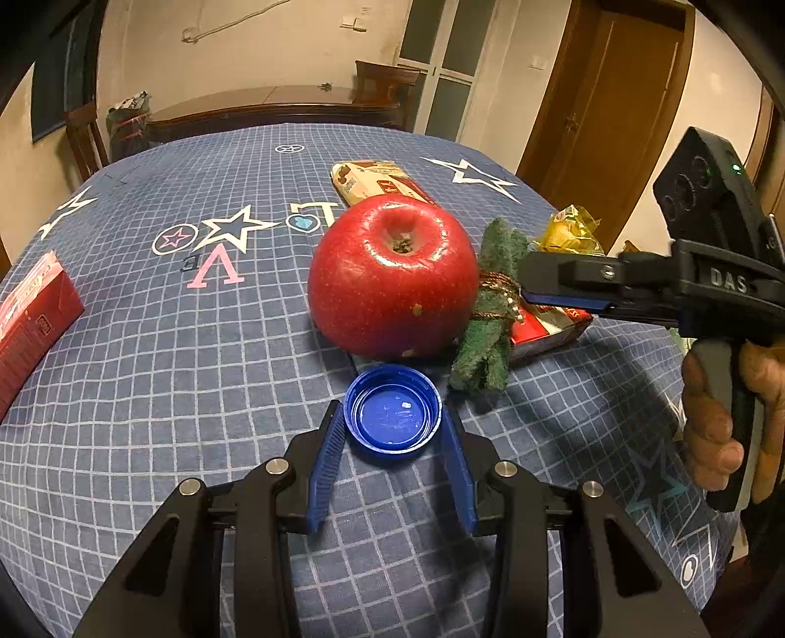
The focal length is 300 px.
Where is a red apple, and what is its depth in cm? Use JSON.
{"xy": [393, 278], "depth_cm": 11.1}
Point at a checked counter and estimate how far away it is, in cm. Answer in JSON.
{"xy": [147, 368], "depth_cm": 11.6}
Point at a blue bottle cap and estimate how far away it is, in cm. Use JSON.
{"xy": [393, 412], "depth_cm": 12.7}
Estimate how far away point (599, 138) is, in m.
1.187
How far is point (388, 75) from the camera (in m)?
1.325
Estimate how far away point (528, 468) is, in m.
0.125
